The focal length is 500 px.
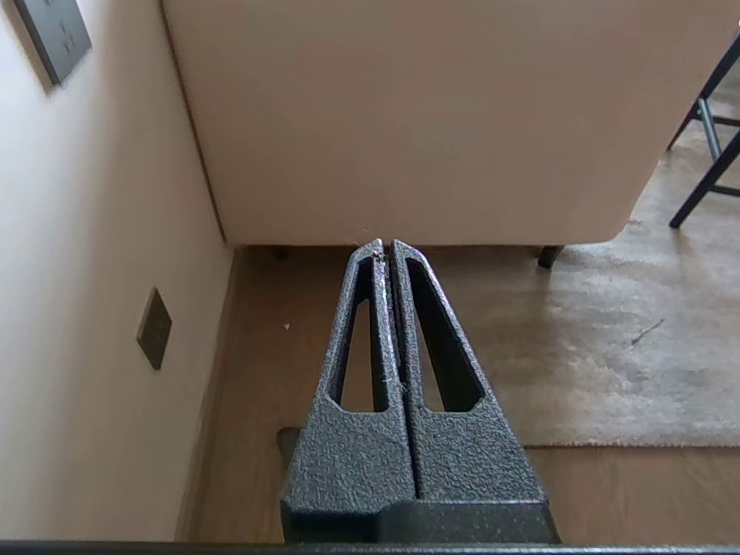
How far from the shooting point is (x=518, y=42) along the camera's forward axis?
75.8cm

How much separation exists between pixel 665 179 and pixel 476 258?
2.183 ft

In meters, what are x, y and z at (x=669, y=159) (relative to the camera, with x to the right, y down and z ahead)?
(0.887, -0.348, 1.538)

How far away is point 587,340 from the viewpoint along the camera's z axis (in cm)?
110.8

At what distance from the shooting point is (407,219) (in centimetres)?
101.8

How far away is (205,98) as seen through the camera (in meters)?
0.799

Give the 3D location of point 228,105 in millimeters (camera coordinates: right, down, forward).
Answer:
(-231, -280, 811)

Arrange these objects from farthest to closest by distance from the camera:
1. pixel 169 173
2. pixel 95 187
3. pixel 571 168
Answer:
pixel 571 168 > pixel 169 173 > pixel 95 187

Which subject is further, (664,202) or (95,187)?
(664,202)

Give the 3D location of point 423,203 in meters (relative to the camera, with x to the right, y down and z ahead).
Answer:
(0.102, -0.142, 0.988)

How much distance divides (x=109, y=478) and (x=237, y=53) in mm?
602

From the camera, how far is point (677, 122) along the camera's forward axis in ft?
2.871

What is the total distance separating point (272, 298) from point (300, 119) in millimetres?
462

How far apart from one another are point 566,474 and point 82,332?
0.842 metres

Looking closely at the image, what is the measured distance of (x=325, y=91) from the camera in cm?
80.0

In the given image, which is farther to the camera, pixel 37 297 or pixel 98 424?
pixel 98 424

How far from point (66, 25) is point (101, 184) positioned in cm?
15.2

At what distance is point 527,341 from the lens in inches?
43.42

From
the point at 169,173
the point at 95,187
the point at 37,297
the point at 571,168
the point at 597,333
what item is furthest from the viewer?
the point at 597,333

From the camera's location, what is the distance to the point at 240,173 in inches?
35.98

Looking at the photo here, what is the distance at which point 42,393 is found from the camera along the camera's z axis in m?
0.407

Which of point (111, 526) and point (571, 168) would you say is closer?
point (111, 526)

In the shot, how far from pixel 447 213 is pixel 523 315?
1.035ft
